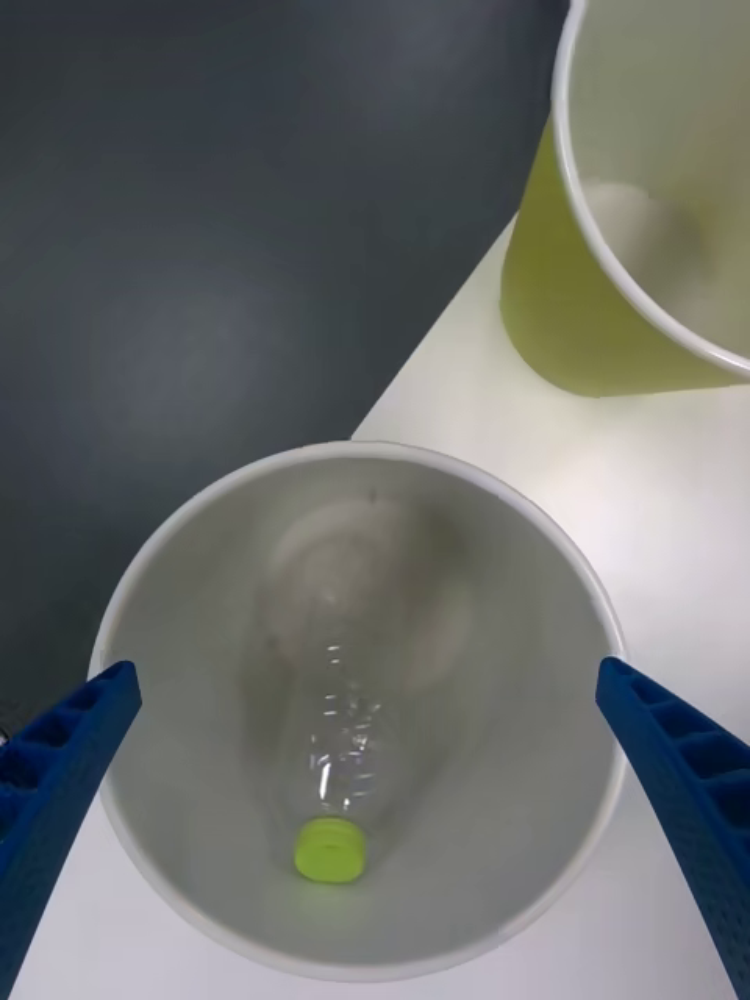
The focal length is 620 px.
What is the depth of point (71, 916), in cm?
46.4
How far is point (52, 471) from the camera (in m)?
0.467
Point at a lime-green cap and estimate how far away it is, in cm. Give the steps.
Pixel: (327, 849)
Endpoints: (294, 850), (364, 850)
Size in the image = 364 - 294 = 70 px
Real size: about 3.2 cm
Distance = focal length * real size / size in the image = 620 * 3.2 / 70 = 28.3 cm
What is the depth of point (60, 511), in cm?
46.9
